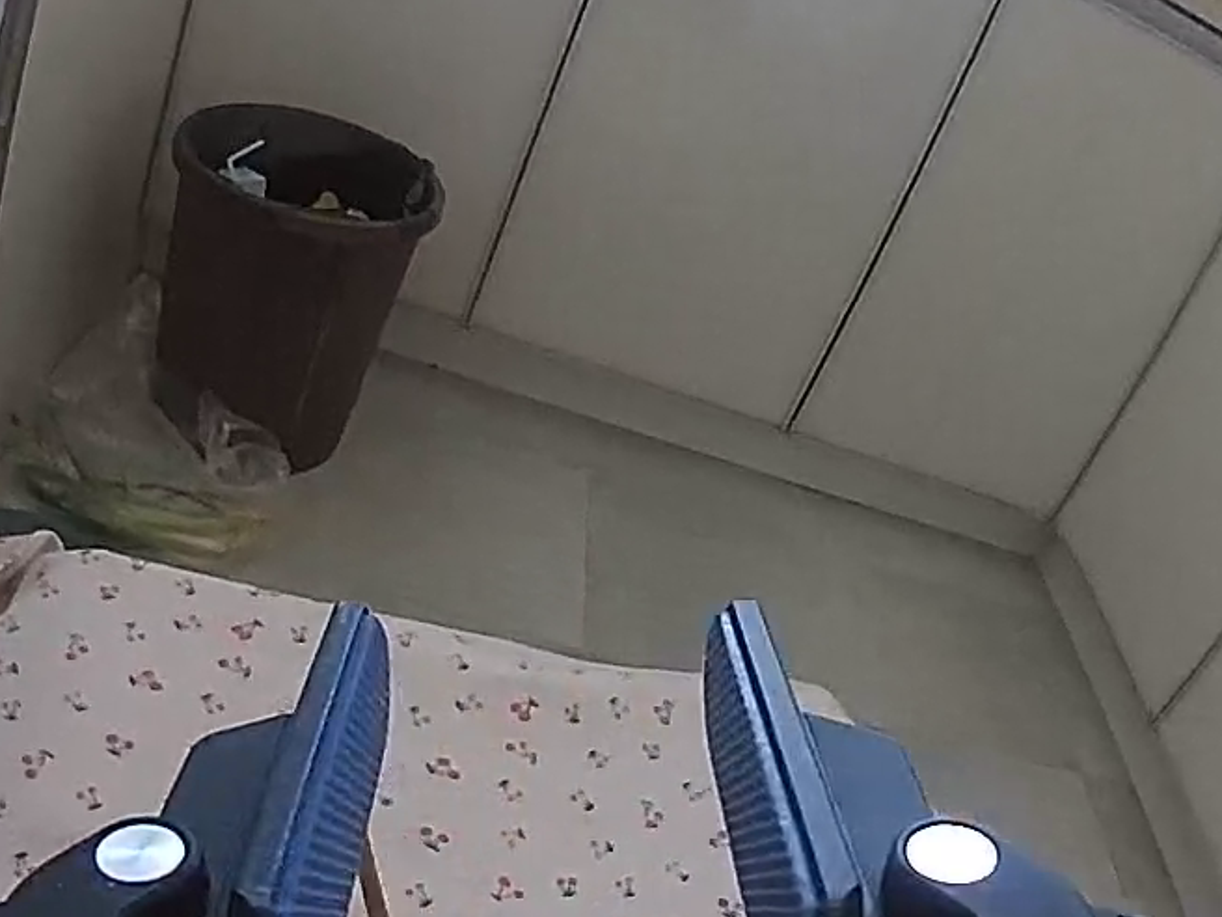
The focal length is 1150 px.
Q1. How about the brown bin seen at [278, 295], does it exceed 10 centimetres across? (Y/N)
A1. Y

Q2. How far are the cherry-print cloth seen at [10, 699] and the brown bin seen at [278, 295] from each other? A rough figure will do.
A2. That's roughly 55 centimetres.

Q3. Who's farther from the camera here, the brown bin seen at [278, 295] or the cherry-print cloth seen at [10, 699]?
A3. The brown bin is further.

